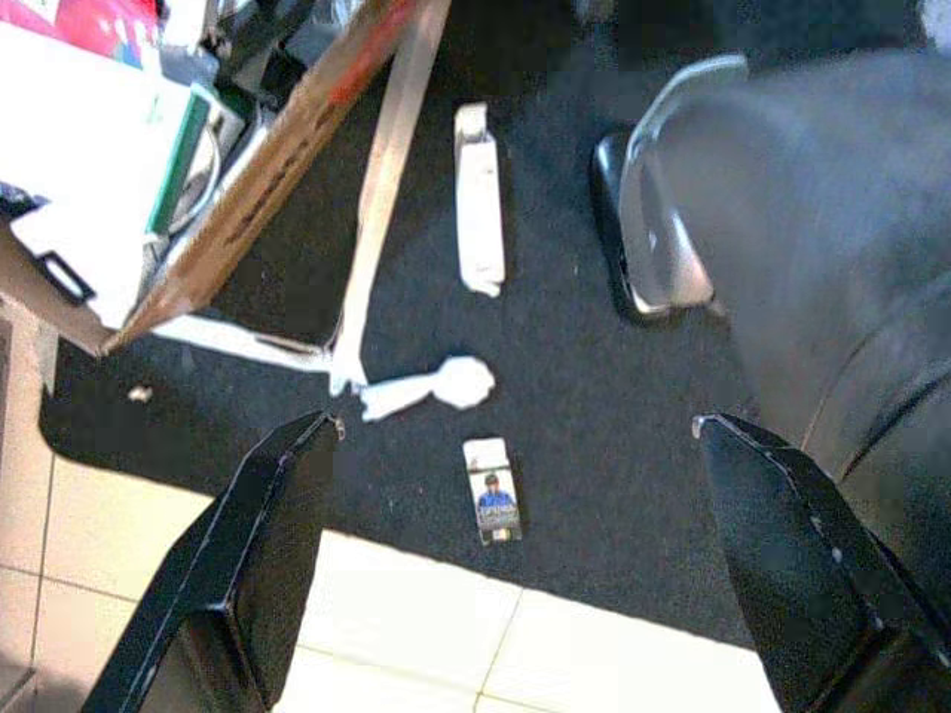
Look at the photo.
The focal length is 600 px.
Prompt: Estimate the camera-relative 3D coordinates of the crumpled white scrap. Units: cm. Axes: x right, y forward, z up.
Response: (-5.3, 62.2, -4.4)

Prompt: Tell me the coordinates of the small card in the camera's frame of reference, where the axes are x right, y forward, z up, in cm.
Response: (0.8, 66.0, -18.1)

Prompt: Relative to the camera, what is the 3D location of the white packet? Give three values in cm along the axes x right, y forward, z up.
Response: (-0.7, 55.8, 14.0)

